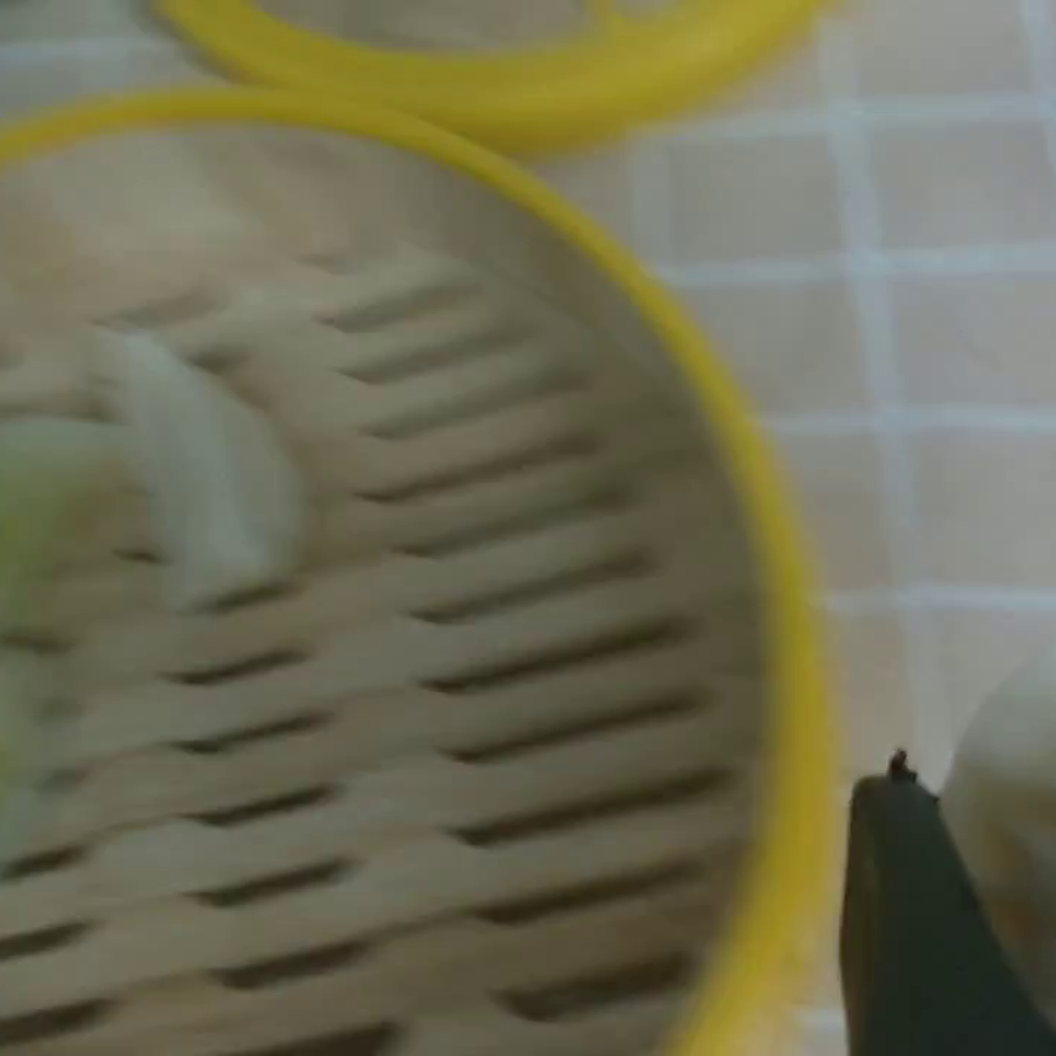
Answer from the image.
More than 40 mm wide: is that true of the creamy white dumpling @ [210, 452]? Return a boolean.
False

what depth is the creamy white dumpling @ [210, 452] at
269 mm

